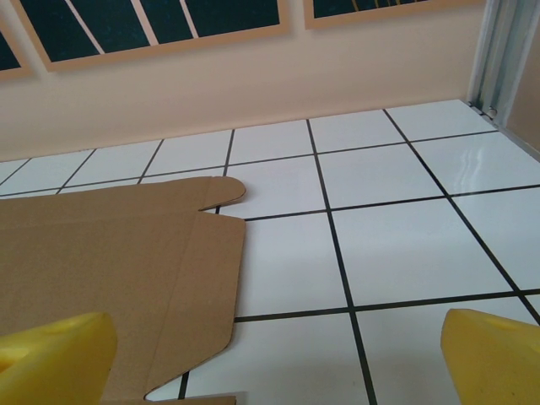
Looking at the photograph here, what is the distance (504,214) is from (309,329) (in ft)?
0.579

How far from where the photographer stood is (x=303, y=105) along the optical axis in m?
0.467

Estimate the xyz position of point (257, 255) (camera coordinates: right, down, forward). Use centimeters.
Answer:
(-0.9, 3.8, 25.6)

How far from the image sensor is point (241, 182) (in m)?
0.335

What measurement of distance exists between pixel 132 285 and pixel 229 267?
7.4 centimetres

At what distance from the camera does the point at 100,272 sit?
0.265m

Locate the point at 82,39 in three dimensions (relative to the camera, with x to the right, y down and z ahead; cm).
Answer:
(-24.0, -21.4, 42.2)

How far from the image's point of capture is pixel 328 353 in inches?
7.32

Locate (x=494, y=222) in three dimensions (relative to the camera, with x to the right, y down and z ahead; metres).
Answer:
(0.168, 0.012, 0.247)

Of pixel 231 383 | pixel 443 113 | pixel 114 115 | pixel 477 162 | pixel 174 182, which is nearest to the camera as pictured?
pixel 231 383

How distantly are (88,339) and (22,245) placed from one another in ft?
0.974

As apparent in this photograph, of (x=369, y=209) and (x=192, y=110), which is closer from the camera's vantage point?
(x=369, y=209)

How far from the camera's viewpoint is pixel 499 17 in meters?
0.392

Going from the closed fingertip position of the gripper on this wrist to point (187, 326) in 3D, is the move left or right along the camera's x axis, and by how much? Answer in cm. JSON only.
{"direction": "left", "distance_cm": 5.5}

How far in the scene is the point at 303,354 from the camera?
18.8 cm

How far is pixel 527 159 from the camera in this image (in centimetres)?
30.1

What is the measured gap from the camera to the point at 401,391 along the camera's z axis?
16.5 cm

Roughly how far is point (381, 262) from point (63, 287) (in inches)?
9.52

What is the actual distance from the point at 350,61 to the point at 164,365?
0.409m

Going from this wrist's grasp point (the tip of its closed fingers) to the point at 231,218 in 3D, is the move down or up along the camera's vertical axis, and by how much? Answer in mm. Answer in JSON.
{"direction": "up", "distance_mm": 24}

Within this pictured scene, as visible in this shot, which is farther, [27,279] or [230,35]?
[230,35]

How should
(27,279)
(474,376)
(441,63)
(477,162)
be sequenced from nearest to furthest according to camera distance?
(474,376)
(27,279)
(477,162)
(441,63)

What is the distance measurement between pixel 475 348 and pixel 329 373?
0.115 m

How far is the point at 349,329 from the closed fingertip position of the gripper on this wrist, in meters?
0.118

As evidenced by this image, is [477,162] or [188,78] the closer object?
[477,162]

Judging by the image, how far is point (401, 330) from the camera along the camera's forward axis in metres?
0.190

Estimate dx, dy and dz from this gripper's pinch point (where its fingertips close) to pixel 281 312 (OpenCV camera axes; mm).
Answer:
(5, 33, 119)
